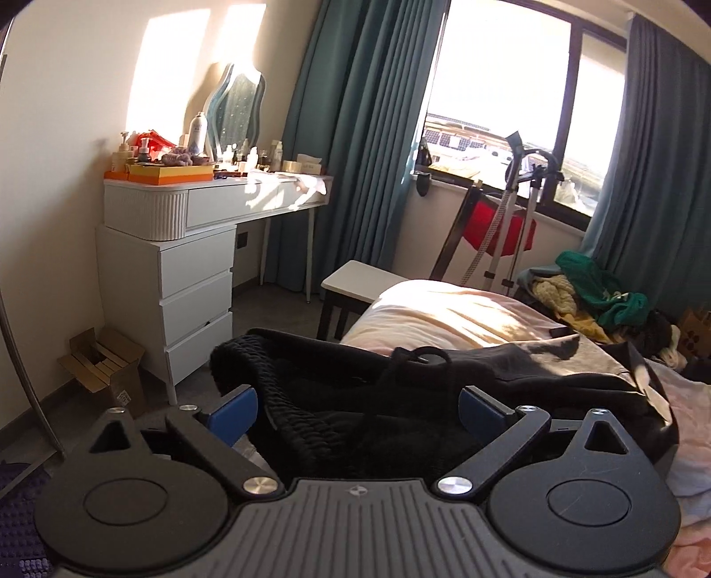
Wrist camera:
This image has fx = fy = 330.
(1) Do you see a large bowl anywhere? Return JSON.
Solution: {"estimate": false}
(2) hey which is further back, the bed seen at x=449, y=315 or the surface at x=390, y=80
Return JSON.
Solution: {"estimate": "surface at x=390, y=80"}
